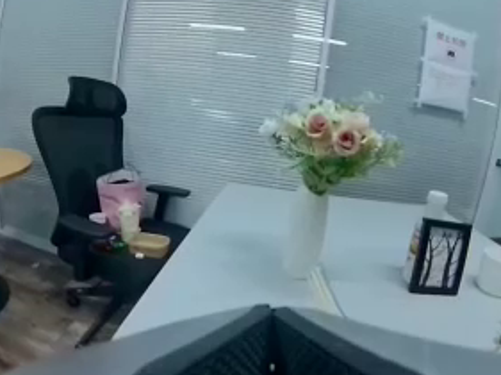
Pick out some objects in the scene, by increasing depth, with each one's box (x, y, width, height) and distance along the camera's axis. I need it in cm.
- flower bouquet: [260, 98, 143, 181]; 38.4 cm
- white flower vase: [283, 186, 45, 93]; 47.9 cm
- white bottle: [403, 191, 50, 95]; 49.6 cm
- black office chair: [32, 77, 159, 248]; 104.7 cm
- pink bag: [96, 168, 50, 62]; 110.3 cm

